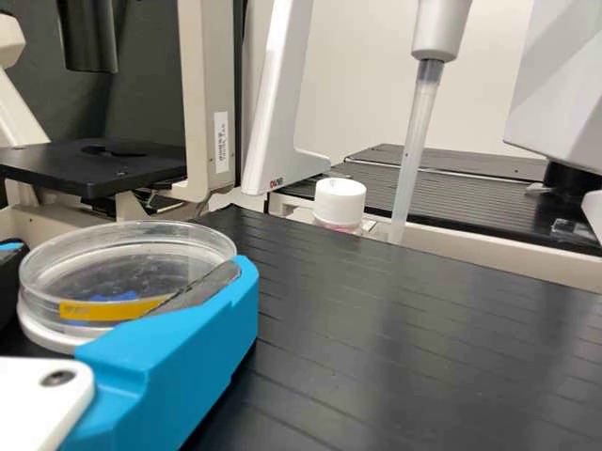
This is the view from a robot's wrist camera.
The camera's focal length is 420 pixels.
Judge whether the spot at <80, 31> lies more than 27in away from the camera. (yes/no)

no

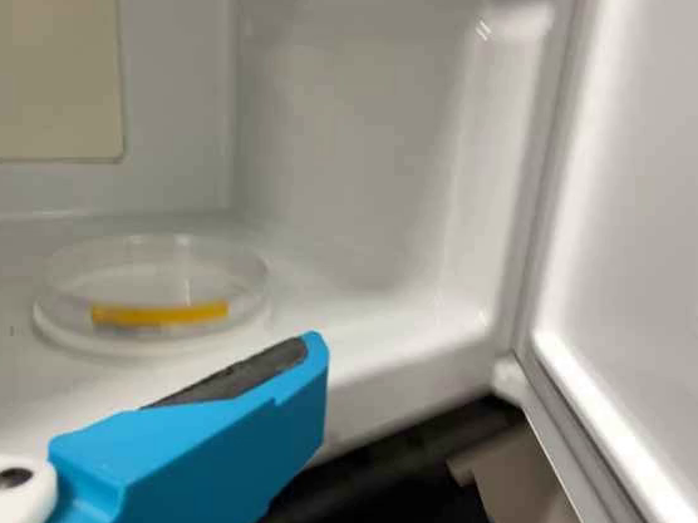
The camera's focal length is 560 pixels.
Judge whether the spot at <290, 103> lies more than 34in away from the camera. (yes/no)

no

